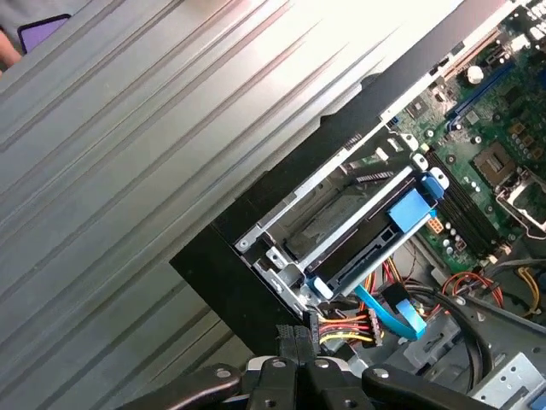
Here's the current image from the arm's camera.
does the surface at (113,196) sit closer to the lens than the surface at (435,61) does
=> No
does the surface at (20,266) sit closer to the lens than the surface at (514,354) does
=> No
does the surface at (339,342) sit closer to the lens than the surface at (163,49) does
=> Yes
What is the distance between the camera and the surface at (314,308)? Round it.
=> 0.23m
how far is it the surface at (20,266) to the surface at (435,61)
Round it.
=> 0.44m
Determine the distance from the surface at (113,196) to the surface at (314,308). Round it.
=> 0.26m
